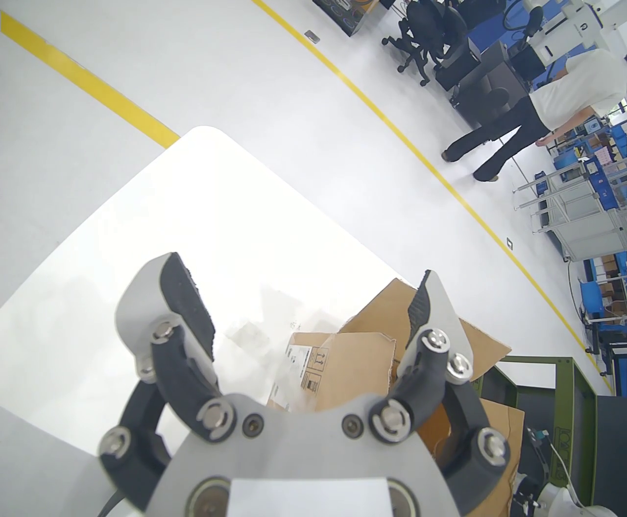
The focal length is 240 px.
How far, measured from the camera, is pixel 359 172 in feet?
5.402

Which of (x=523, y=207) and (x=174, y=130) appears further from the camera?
(x=523, y=207)

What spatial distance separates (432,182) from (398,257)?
0.950m

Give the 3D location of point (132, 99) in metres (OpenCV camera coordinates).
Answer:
(-0.807, -0.753, 1.027)

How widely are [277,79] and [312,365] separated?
176.9 centimetres

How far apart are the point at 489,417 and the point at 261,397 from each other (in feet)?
1.409

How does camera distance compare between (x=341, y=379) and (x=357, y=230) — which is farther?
(x=357, y=230)

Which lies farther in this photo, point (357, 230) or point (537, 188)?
point (537, 188)

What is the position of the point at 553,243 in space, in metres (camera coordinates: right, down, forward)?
(3.861, -0.271, 3.389)

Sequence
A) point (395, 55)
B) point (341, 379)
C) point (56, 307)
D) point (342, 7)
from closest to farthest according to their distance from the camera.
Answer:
point (341, 379) < point (56, 307) < point (342, 7) < point (395, 55)

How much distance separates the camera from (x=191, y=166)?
18.31 inches

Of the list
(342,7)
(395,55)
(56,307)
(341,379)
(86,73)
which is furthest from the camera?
(395,55)

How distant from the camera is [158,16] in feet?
3.874

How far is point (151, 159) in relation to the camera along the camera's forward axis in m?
1.016

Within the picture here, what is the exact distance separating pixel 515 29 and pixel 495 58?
0.351 metres

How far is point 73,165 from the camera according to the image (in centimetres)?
86.5

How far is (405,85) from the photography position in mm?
2282

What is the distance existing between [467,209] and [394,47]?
1.921m

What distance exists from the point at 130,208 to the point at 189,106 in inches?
42.12

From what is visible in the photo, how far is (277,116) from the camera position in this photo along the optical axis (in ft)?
4.621

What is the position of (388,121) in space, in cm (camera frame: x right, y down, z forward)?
(71.0, -120.1, 197.0)

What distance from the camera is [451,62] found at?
8.305 feet

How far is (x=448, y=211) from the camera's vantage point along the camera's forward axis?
2.093 meters
